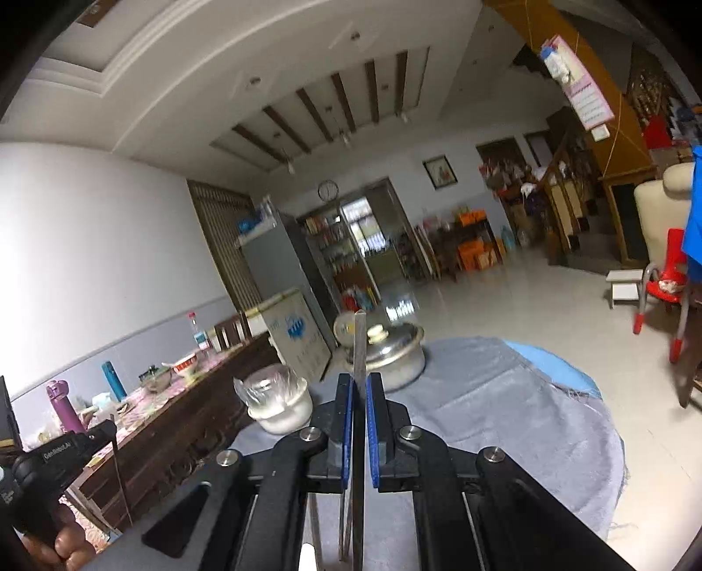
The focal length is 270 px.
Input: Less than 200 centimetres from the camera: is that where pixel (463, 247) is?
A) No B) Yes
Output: A
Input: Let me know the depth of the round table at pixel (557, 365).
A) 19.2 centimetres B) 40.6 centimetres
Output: B
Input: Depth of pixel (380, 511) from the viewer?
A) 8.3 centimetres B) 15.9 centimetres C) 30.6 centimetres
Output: C
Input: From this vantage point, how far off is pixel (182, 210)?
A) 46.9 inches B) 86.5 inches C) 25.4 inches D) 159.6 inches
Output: B
